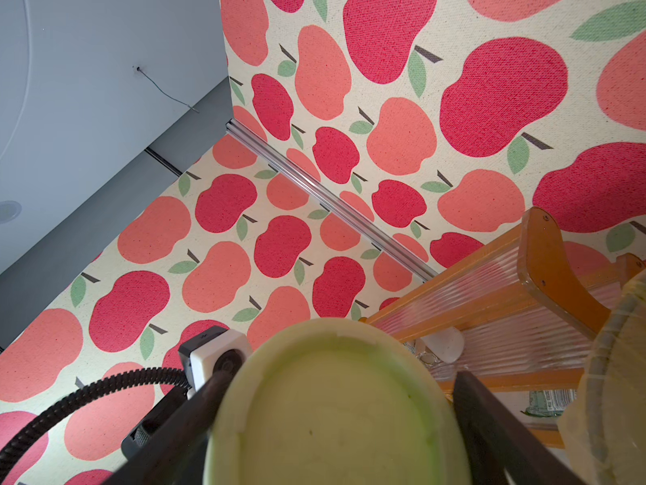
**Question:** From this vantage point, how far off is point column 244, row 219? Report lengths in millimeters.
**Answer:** Estimated at 819 mm.

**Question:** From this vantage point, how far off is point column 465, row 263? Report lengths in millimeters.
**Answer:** Estimated at 380 mm.

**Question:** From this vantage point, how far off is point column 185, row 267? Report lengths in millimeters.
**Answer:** Estimated at 754 mm.

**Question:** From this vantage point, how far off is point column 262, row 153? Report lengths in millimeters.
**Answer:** Estimated at 871 mm.

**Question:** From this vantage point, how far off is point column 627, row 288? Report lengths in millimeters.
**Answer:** Estimated at 186 mm.

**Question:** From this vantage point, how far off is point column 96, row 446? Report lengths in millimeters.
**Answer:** Estimated at 635 mm.

